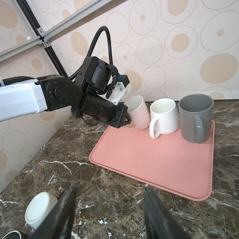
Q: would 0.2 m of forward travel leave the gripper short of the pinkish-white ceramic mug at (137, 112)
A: yes
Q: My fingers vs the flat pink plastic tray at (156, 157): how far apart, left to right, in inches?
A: Roughly 5.9 in right.
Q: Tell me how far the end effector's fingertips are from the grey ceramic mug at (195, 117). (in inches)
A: That's about 13.2 in.
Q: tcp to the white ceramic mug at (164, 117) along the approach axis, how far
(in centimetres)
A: 31.3 cm more.
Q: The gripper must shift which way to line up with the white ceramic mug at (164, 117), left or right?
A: My answer: right.
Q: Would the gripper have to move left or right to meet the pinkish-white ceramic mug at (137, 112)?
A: Right, that's it.
